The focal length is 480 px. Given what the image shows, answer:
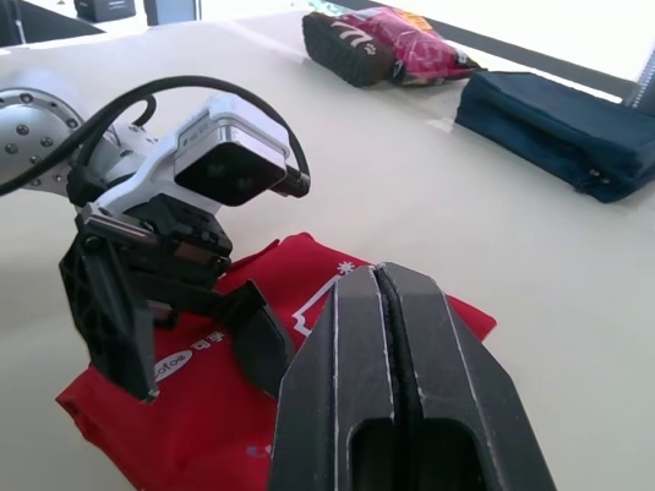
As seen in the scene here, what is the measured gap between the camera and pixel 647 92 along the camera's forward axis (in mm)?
763

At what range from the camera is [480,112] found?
599 mm

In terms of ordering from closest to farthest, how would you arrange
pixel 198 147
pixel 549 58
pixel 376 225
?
pixel 198 147, pixel 376 225, pixel 549 58

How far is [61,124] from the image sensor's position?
0.897 feet

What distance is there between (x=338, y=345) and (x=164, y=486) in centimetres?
17.5

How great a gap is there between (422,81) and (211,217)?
0.507m

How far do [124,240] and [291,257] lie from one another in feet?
0.395

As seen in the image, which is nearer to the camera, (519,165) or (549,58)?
(519,165)

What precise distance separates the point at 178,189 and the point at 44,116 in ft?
0.319

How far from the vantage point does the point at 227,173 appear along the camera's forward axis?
0.235 m

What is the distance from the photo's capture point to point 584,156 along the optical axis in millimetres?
518

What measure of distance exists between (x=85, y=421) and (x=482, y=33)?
908 millimetres

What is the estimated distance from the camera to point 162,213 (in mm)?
231

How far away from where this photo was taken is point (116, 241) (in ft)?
0.670

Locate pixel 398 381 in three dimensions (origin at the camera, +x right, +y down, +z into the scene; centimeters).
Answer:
(0.9, 1.8, 6.4)

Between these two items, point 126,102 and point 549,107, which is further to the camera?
point 549,107

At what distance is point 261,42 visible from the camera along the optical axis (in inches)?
30.84

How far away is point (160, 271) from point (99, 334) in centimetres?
6.0

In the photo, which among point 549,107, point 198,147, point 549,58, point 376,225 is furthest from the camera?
point 549,58

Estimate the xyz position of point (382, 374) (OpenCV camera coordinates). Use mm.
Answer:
(7, 17, 62)

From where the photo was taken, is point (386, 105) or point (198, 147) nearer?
point (198, 147)

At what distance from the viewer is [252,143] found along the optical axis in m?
0.230

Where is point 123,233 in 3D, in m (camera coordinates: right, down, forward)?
(-0.089, -0.005, 0.207)
